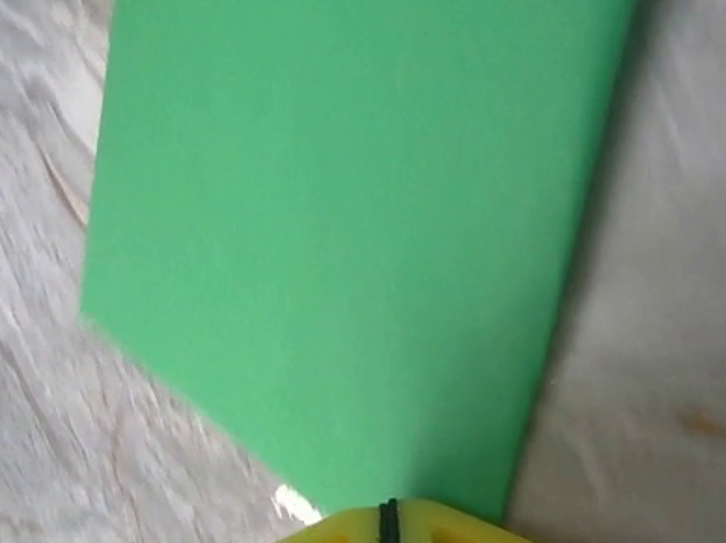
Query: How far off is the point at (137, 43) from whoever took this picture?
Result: Around 123 mm.
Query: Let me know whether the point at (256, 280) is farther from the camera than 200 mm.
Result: nope
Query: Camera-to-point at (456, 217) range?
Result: Its depth is about 83 mm.
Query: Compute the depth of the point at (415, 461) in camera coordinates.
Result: Depth: 94 mm.
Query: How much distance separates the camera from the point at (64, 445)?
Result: About 169 mm from the camera.
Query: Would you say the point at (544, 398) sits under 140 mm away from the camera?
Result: yep
